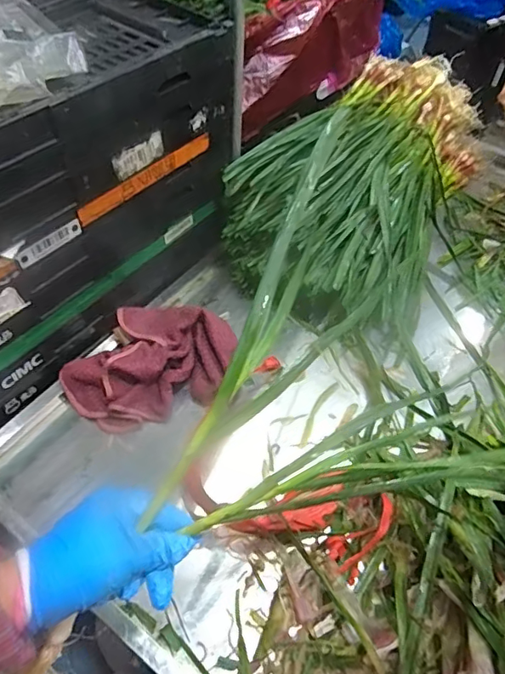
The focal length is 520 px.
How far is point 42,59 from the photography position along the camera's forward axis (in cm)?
49.1

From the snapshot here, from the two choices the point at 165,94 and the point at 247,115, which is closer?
the point at 165,94

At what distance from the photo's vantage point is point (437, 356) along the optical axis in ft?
2.370

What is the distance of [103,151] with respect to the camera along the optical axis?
1.774ft

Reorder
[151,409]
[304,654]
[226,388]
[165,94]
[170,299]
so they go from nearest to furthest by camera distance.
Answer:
[226,388]
[304,654]
[165,94]
[151,409]
[170,299]

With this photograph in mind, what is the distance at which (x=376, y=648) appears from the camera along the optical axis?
0.470 metres

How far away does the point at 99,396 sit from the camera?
678 millimetres

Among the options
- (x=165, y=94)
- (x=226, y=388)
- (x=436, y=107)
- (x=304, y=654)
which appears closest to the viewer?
(x=226, y=388)

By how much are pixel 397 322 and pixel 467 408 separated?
157 mm

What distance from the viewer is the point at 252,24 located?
0.810 meters

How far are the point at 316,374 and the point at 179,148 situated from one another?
0.340 m

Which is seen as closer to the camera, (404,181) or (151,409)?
(151,409)

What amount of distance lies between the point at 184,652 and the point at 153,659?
3.1cm

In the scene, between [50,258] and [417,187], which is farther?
[417,187]

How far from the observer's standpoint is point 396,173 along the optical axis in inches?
31.42

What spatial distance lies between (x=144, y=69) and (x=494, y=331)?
1.893 ft

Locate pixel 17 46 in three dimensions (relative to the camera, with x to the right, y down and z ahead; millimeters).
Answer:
(-229, -283, 503)

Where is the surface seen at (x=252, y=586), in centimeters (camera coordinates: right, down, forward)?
(0.0, 26.5, 55.0)

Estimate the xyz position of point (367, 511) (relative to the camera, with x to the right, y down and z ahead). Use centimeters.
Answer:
(13.0, 19.8, 58.5)

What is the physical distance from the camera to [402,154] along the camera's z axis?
820 millimetres

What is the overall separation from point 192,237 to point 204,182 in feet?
0.327

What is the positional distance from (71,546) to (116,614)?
0.203 metres

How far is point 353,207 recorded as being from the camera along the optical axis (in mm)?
749
